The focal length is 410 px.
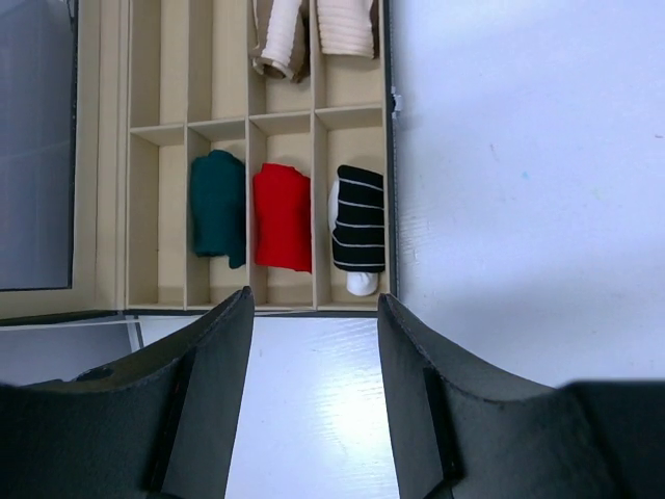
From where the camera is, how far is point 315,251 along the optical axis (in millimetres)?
329

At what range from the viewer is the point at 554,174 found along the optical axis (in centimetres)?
33.9

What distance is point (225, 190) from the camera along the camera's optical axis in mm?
347

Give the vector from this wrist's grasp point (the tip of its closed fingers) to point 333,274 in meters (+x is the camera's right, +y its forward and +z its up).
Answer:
(0.008, 0.214, -0.003)

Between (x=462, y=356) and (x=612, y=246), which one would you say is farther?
(x=612, y=246)

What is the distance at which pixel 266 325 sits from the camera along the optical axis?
385mm

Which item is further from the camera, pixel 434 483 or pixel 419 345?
pixel 419 345

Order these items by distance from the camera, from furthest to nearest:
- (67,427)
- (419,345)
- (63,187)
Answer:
(63,187) > (419,345) > (67,427)

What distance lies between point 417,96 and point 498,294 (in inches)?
7.47

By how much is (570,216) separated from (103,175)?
1.351 ft

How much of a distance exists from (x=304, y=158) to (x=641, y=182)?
11.13 inches

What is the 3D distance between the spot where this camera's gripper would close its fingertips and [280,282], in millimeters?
232

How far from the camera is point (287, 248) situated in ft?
1.10

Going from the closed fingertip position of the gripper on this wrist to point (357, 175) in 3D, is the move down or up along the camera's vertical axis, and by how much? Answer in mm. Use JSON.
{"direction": "up", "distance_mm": 79}

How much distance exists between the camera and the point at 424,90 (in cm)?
36.6

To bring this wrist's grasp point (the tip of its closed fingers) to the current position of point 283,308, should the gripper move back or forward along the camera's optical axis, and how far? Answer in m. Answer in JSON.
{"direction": "forward", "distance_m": 0.181}

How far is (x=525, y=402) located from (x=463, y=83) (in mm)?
370

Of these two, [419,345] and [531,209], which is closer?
[419,345]

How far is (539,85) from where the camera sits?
13.59 inches

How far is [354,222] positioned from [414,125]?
0.11 meters

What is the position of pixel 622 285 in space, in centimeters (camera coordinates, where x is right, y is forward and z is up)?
(23.6, 32.4, -2.7)

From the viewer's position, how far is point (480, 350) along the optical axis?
345mm

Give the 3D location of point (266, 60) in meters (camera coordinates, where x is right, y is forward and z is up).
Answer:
(-0.054, 0.336, 0.159)

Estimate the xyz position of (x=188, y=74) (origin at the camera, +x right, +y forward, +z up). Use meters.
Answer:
(-0.128, 0.363, 0.160)

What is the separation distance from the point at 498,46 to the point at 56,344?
1.564 ft

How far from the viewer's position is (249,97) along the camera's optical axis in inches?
13.82

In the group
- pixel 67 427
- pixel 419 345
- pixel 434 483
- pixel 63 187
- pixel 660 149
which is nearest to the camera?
pixel 67 427
